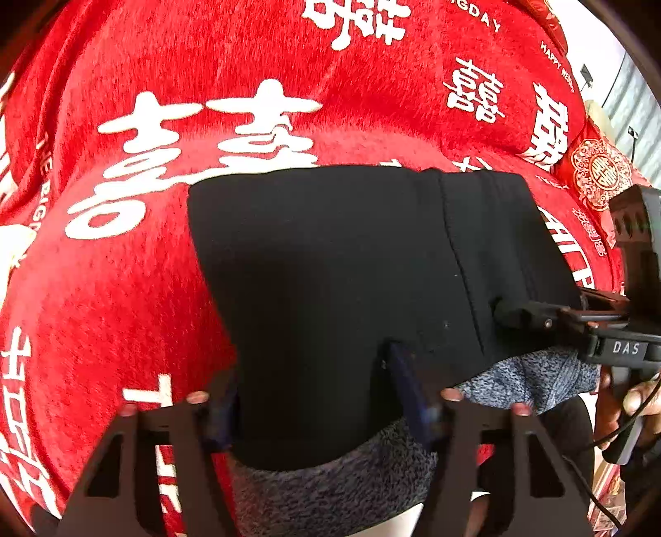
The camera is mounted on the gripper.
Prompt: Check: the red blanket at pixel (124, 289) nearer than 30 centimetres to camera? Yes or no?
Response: Yes.

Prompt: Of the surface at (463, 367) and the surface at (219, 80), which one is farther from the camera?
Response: The surface at (219, 80).

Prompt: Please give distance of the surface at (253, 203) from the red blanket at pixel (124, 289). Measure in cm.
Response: Looks like 13.3 centimetres.

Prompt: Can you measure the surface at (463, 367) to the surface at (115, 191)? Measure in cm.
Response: Roughly 38.7 centimetres.

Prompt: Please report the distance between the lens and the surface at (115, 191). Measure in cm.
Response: 22.1 centimetres, roughly.

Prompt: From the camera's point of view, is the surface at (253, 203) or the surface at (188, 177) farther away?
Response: The surface at (188, 177).

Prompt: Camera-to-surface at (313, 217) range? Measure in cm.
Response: Depth: 12.8 centimetres.

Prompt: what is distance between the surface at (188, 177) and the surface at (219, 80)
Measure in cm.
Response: 17.3 centimetres

